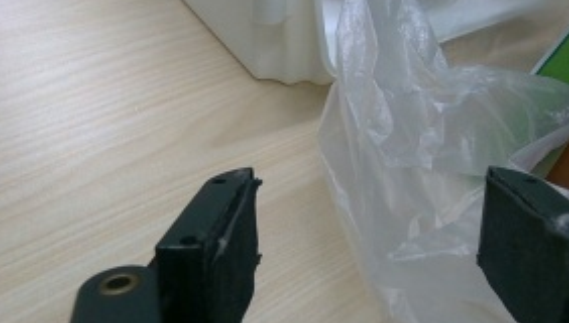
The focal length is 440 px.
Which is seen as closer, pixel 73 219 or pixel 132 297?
pixel 132 297

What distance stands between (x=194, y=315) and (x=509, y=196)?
2.50 inches

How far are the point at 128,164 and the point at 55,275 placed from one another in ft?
0.221

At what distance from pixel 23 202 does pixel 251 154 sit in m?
0.113

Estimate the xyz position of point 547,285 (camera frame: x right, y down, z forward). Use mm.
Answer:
(45, 21, 70)

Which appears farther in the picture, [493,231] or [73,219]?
[73,219]

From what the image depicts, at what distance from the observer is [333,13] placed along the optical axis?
1.189ft

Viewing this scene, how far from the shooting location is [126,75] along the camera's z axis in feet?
0.978

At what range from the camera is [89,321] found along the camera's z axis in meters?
0.062

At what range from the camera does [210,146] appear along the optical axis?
0.831 feet

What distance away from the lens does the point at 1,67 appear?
301mm

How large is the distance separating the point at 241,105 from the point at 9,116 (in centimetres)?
13.1

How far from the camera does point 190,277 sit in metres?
0.071

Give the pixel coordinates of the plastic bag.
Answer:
(432, 128)

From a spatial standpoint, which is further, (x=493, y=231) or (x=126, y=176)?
(x=126, y=176)

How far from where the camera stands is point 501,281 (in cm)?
8.7

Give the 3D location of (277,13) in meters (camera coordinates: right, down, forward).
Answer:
(-0.003, -0.079, 0.235)

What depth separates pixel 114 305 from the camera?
6.5cm
